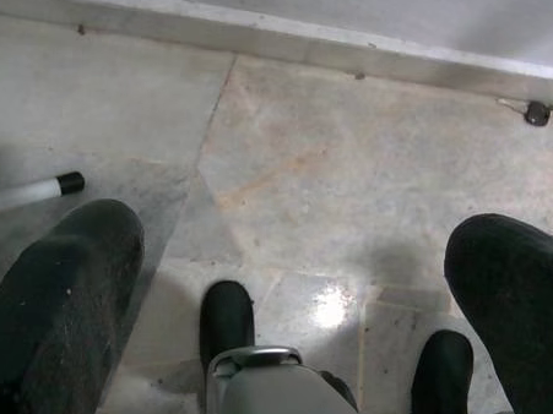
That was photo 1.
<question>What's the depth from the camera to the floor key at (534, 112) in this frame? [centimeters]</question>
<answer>72.8 centimeters</answer>
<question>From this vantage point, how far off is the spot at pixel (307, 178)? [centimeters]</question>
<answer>68.6 centimeters</answer>
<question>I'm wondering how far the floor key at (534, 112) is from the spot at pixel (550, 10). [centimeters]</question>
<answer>23.2 centimeters</answer>
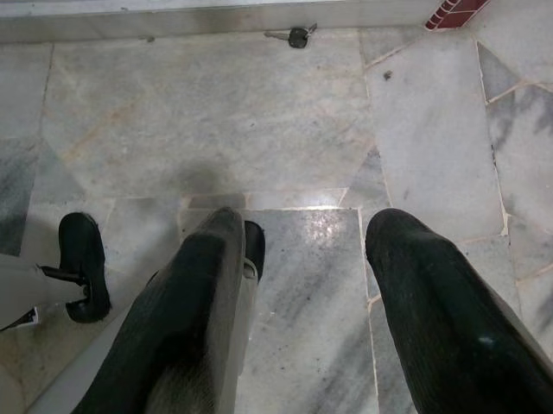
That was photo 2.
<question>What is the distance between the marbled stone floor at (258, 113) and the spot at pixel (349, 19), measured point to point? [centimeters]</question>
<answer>22.5 centimeters</answer>
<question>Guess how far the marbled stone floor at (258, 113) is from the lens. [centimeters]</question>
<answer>63.7 centimeters</answer>
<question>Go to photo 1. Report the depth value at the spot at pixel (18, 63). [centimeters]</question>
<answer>66.4 centimeters</answer>
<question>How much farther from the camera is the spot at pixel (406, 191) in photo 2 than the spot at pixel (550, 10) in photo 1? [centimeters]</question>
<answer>10.6 centimeters</answer>
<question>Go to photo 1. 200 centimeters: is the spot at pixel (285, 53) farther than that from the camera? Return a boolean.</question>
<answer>false</answer>
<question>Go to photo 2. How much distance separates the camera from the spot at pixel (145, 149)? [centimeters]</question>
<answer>63.9 centimeters</answer>
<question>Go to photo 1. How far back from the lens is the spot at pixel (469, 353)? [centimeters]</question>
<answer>66.5 centimeters</answer>
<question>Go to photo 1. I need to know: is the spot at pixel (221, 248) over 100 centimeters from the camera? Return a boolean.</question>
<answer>false</answer>
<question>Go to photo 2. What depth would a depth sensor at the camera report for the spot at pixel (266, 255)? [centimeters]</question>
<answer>63.0 centimeters</answer>
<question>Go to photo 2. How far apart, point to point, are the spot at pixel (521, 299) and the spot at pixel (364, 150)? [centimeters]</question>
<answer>38.4 centimeters</answer>
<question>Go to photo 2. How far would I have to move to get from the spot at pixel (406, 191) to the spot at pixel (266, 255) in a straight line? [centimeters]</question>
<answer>27.8 centimeters</answer>
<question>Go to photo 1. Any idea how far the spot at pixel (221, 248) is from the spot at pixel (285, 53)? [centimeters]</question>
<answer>27.7 centimeters</answer>
